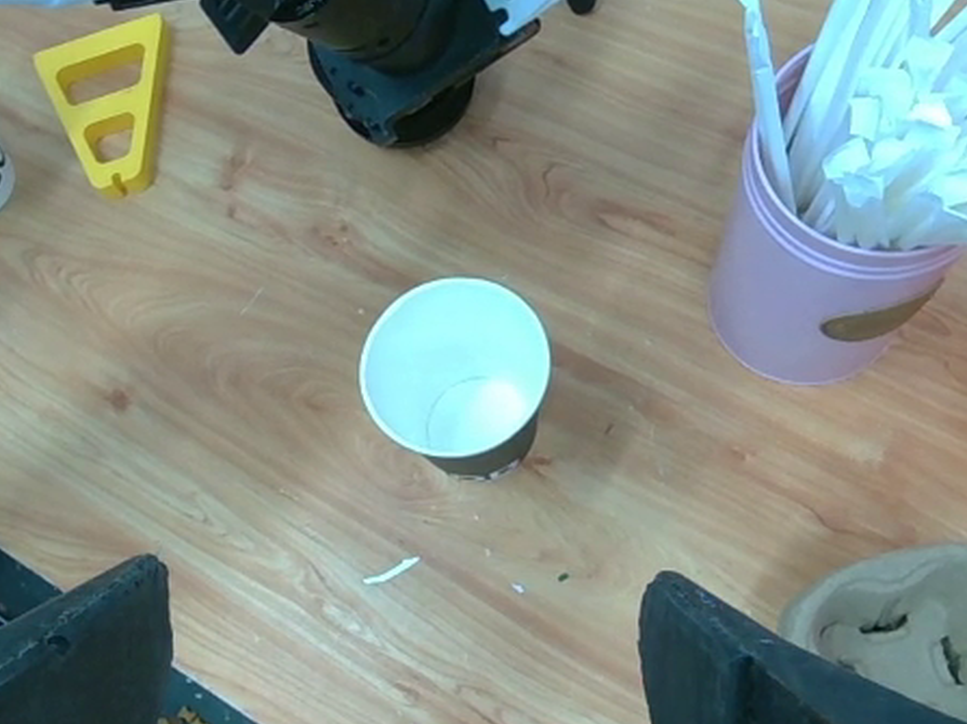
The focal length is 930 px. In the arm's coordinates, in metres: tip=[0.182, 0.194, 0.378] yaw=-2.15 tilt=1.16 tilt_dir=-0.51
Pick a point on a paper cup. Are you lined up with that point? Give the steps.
Paper cup: pixel (457, 342)
Going straight down, the gripper lands at: (539, 685)
Error right in the image ≈ -0.031 m
Error up in the image ≈ 0.164 m
Image right, in the arm's axes = (cos(yaw), sin(yaw)) = (cos(-2.15), sin(-2.15)) = (-0.547, -0.837)
Image up, in the arm's axes = (-sin(yaw), cos(yaw)) = (0.837, -0.547)
Move = error right × image right + error up × image up = -0.031 × (-0.547, -0.837) + 0.164 × (0.837, -0.547) = (0.154, -0.064) m
Target = tip + move = (0.182, 0.194) + (0.154, -0.064) = (0.336, 0.130) m
Length of the move = √(0.154² + (-0.064)²) = 0.167 m
Lined up (within 0.02 m)? 0.167 ≥ 0.02, so no
